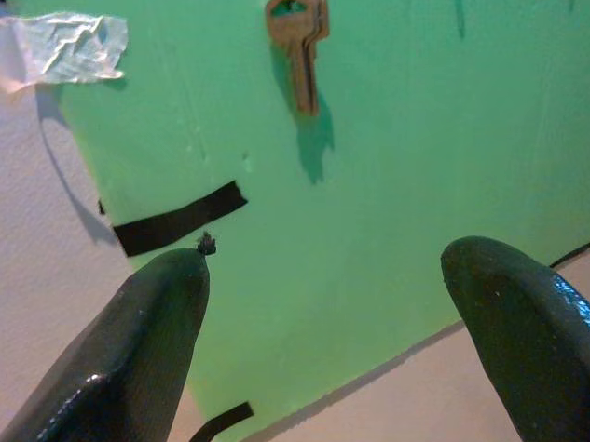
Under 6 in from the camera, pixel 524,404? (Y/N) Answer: Y
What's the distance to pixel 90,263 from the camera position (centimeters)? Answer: About 18.3 cm
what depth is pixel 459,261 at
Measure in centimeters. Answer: About 9.1 cm
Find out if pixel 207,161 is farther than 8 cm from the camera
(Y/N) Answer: Y
